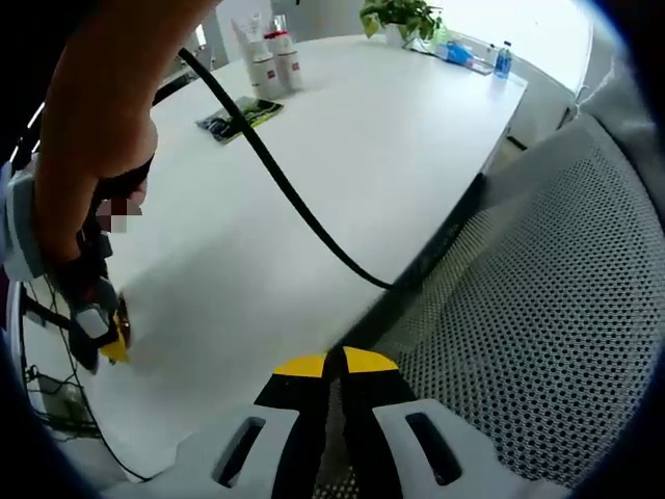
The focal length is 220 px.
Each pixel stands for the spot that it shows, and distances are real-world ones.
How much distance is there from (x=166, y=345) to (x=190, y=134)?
351 mm

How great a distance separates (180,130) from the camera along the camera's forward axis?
0.315 meters

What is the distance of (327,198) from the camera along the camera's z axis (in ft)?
0.622

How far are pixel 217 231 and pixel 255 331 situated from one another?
9.9 cm

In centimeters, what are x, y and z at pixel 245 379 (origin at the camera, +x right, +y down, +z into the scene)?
(-6.1, 8.7, 12.1)

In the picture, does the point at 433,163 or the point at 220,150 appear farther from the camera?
the point at 220,150

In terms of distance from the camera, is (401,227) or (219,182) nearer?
(401,227)

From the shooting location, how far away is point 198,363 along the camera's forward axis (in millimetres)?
125

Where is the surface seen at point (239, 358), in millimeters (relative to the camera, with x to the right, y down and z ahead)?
(-67, 74, 128)

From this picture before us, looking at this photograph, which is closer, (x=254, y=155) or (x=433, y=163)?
(x=433, y=163)

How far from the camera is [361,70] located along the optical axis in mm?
394

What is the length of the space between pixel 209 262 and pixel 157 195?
0.544 ft

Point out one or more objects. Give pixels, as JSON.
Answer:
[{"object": "grey perforated mesh chair seat", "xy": [540, 312]}, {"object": "black cable", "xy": [285, 190]}]

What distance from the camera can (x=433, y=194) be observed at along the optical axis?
0.187 m

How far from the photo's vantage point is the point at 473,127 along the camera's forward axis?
0.256 meters

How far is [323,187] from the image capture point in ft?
0.644

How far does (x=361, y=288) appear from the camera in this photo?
0.149 m

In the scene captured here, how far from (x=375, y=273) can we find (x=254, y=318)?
9.2 centimetres
